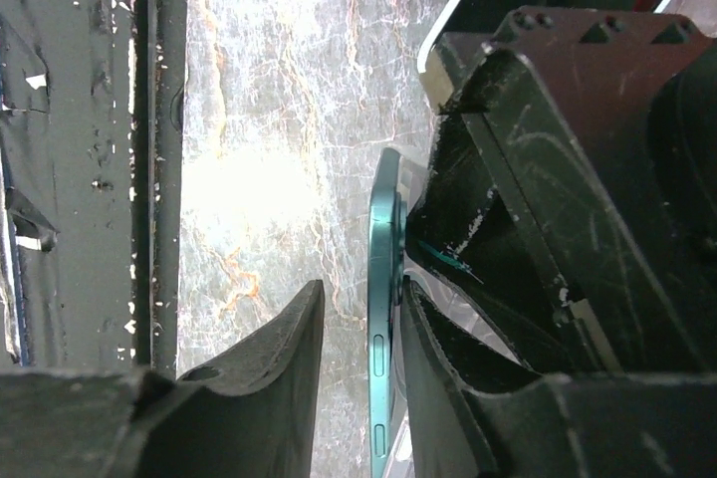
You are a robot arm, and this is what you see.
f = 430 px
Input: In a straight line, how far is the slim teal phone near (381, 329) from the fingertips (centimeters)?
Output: ~1.6 centimeters
